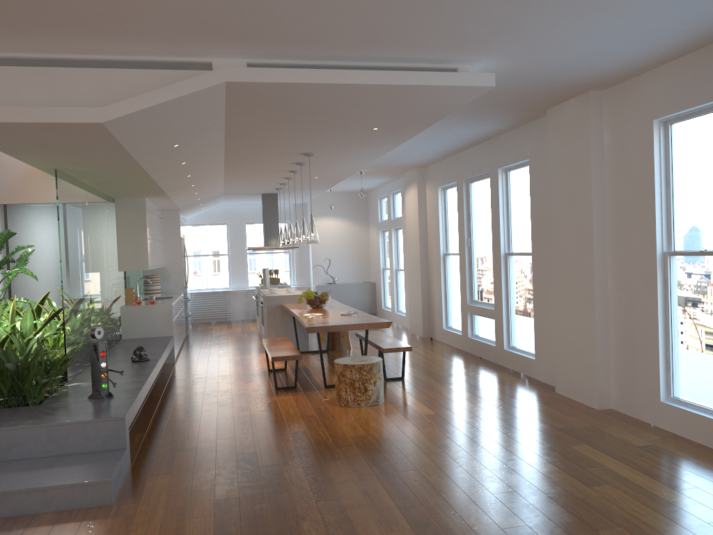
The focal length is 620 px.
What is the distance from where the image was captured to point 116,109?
3.70 m

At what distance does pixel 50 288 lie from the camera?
8.72 m

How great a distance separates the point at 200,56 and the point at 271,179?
5.14 metres

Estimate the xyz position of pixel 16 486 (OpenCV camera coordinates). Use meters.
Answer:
(-1.98, 1.27, 3.59)

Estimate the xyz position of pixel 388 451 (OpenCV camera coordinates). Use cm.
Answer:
(23, 131, 442)

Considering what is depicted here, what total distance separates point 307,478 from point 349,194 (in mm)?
10067

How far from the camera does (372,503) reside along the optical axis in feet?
11.6

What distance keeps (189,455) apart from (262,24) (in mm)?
3007

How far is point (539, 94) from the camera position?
5249 millimetres

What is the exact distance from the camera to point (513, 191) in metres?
7.14

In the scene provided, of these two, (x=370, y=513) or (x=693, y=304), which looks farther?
(x=693, y=304)

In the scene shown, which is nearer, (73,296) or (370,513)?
(370,513)

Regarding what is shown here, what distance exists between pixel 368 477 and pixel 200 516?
1.07 m

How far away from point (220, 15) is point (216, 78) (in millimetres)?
616

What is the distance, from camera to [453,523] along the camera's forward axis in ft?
10.6

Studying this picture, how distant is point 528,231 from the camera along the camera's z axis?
6.83m

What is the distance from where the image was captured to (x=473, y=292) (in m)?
8.28

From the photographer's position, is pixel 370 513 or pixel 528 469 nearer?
pixel 370 513

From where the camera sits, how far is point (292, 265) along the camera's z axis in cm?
1389

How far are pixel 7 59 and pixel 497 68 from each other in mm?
3202

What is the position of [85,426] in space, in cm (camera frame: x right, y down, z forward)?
(-183, 107, 417)

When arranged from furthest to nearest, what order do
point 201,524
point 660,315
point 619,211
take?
point 619,211 > point 660,315 > point 201,524

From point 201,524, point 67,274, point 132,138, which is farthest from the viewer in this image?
point 67,274
